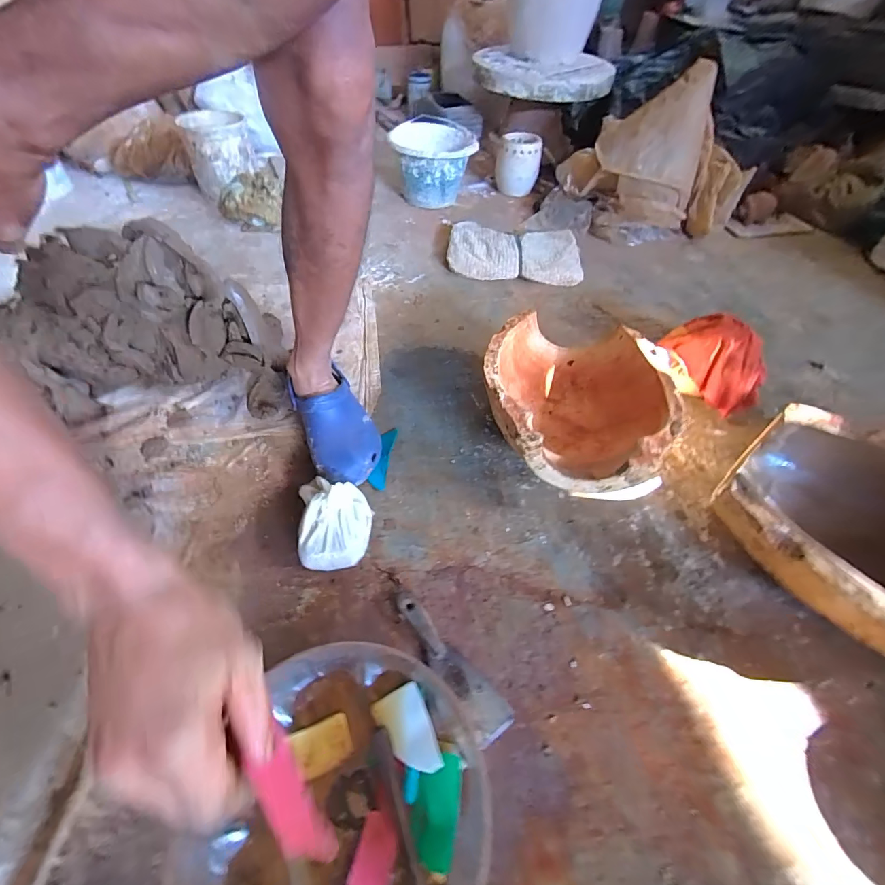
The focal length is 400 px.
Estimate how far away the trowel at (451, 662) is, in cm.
48.2
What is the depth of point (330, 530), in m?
0.532
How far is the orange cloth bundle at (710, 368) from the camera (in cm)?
75.8
